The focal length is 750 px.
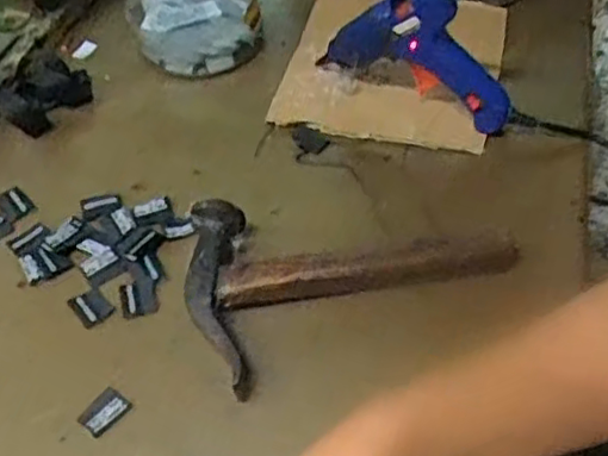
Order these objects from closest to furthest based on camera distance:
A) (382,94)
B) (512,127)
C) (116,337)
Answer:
(116,337)
(512,127)
(382,94)

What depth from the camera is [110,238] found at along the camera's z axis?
477 mm

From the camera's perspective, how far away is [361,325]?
42.2 centimetres

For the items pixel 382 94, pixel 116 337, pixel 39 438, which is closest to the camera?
pixel 39 438

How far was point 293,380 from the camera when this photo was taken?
1.345 ft

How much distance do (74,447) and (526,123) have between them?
34.0 cm

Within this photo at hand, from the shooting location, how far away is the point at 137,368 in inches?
16.36

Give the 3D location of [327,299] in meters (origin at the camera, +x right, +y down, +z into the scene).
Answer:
(0.014, 0.041, 0.424)

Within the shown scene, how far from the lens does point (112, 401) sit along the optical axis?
1.305ft

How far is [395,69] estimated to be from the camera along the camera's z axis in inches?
21.08

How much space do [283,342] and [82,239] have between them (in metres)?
0.15

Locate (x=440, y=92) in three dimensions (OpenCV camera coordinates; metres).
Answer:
(0.095, -0.094, 0.515)

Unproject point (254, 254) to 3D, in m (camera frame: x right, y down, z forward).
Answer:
(-0.029, 0.016, 0.459)

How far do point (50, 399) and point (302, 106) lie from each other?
263mm

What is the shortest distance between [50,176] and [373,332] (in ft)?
0.82

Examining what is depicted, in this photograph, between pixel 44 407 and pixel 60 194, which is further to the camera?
pixel 60 194

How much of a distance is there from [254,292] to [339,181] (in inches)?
4.69

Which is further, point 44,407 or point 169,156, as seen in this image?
point 169,156

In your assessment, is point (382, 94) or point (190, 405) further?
point (382, 94)

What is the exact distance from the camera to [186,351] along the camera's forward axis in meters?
0.42

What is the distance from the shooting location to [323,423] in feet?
1.31

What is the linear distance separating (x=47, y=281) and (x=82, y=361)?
0.07 meters

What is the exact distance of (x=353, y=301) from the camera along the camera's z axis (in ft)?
1.39
